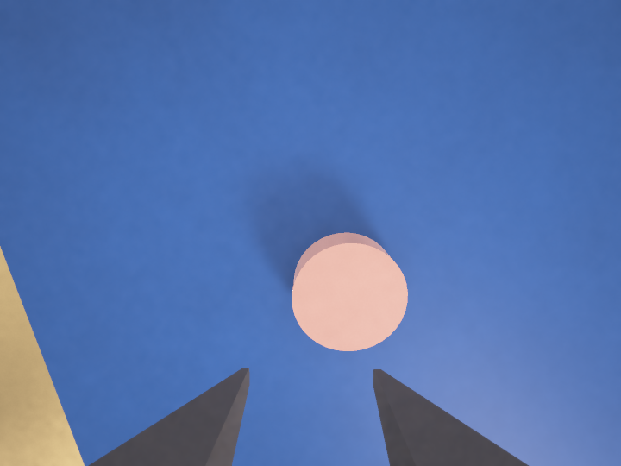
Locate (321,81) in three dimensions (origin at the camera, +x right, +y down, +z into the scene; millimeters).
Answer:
(5, -69, 146)

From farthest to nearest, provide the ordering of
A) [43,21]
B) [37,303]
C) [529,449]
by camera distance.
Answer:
[529,449], [37,303], [43,21]

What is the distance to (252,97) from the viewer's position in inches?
5.80

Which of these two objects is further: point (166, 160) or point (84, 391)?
point (84, 391)

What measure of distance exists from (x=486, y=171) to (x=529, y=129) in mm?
26

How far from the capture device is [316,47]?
143mm

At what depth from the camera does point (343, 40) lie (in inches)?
5.61

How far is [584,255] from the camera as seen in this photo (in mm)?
166

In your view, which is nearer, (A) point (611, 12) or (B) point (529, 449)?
(A) point (611, 12)

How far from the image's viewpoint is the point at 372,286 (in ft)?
0.478

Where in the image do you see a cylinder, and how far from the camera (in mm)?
(348,292), 146 mm

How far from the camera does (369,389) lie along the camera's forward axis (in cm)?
18.2

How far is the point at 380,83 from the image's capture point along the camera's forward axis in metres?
0.146

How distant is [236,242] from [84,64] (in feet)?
0.342

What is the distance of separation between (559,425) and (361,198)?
180mm

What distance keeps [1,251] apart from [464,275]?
23.8 centimetres

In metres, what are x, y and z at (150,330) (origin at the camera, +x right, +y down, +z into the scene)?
(-0.086, 0.052, 0.173)

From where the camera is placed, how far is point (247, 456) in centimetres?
19.2
